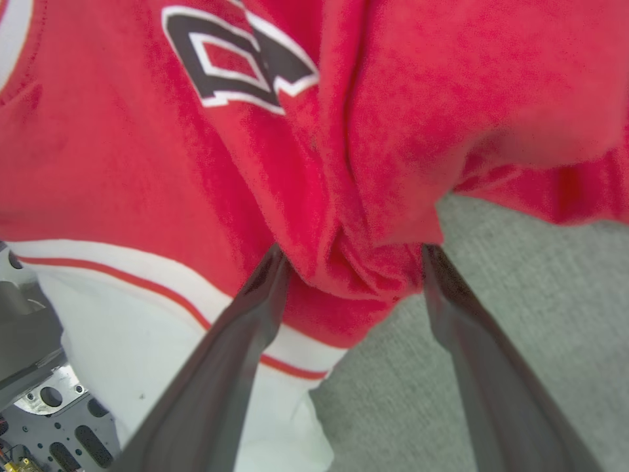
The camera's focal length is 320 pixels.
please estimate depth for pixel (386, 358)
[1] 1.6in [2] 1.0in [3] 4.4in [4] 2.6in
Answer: 3
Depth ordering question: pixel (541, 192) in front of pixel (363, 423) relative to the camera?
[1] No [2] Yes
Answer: 2
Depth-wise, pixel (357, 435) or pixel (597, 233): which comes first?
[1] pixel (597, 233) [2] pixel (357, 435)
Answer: 1
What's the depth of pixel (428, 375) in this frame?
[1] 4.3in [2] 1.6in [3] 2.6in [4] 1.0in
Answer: 1
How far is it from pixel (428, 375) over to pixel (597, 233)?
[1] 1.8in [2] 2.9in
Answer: 2
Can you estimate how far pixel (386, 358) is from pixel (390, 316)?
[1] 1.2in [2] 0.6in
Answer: 2
